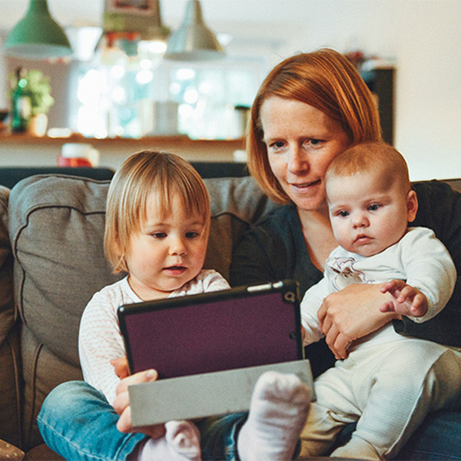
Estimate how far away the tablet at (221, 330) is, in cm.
84.3
